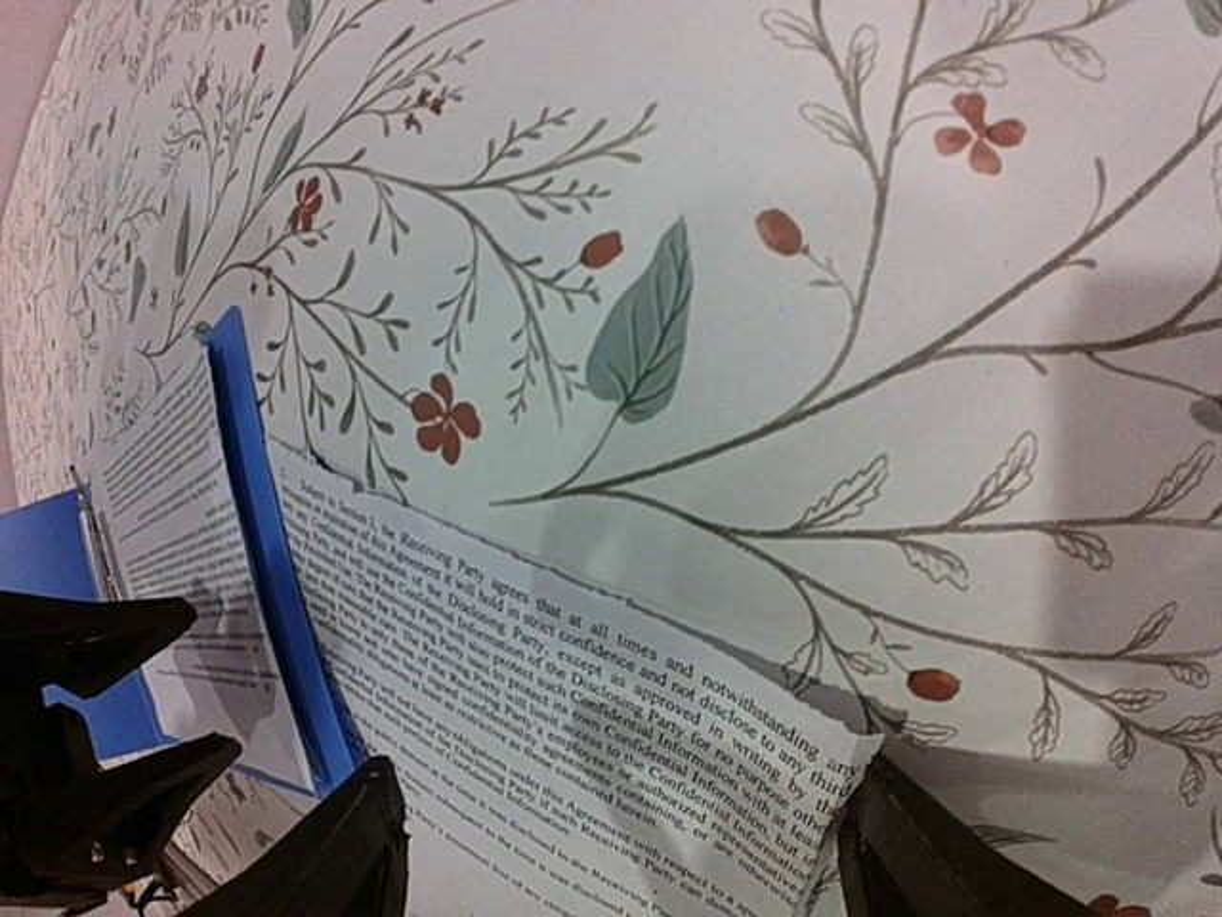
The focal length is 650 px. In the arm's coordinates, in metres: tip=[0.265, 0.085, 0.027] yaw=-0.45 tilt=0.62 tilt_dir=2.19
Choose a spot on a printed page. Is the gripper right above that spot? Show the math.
Printed page: at (596, 765)
Spot straight below the gripper: (681, 731)
Gap right in the picture ≈ -0.018 m
Gap up in the picture ≈ -0.013 m
Picture right, in the arm's axes = (cos(yaw), sin(yaw)) = (cos(-0.45), sin(-0.45)) = (0.900, -0.435)
Picture up, in the arm's axes = (-sin(yaw), cos(yaw)) = (0.435, 0.900)
Move = gap right * picture right + gap up * picture up = -0.018 * (0.900, -0.435) + (-0.013) * (0.435, 0.900) = (-0.022, -0.004) m
New position = tip + move = (0.265, 0.085) + (-0.022, -0.004) = (0.243, 0.081) m
Length of the move = sqrt((-0.022)^2 + (-0.004)^2) = 0.022 m
Lined up (within 0.02 m)? 0.022 >= 0.02, so no
